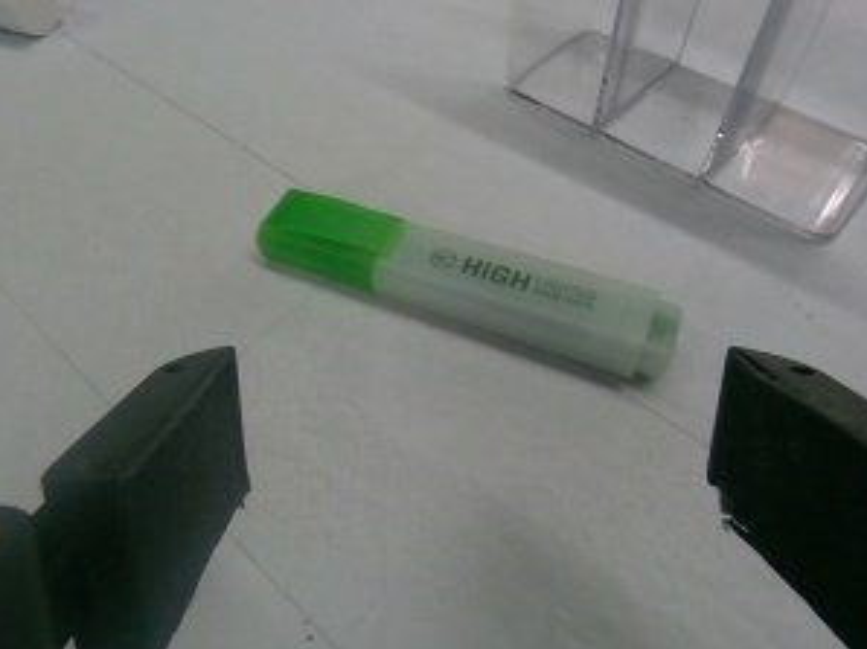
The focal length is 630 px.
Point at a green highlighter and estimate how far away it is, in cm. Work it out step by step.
Position in the image: (466, 280)
Edge pixels: (268, 215), (672, 346)
Size in the image = sqrt((672 - 268)**2 + (346 - 215)**2) = 425 px
True size ~ 11.9 cm
Depth = focal length * true size / size in the image = 630 * 11.9 / 425 = 17.6 cm
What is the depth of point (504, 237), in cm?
20.0
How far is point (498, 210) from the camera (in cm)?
20.6
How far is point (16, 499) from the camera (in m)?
0.156
